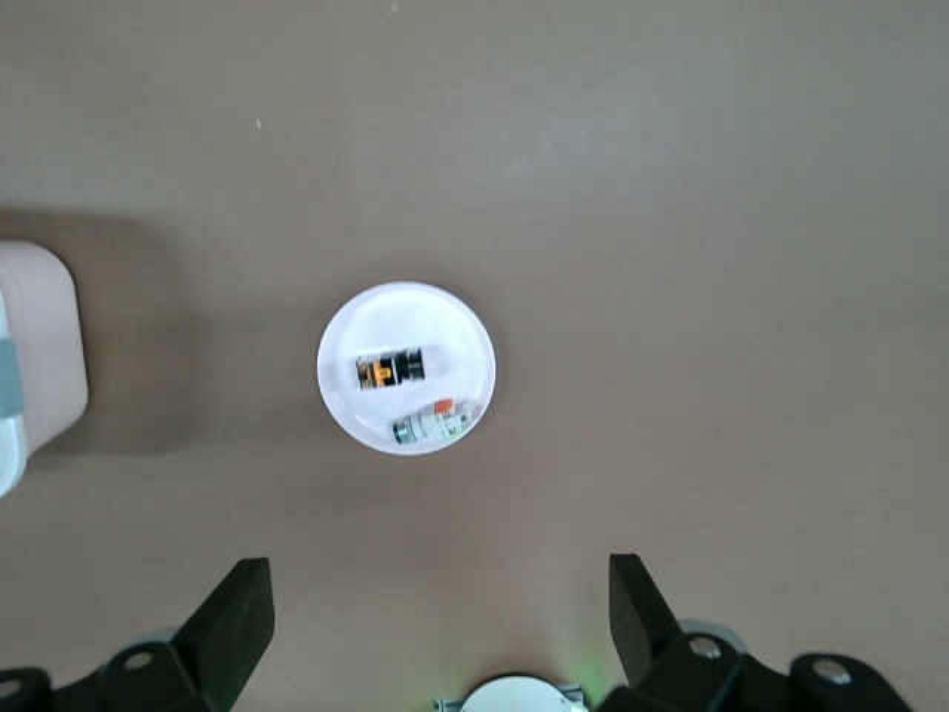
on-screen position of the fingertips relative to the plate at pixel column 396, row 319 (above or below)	Below.
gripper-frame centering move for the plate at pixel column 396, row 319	Left by 0.07 m, up by 0.05 m.
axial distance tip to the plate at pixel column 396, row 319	0.44 m.
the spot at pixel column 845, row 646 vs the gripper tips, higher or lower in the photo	Lower.
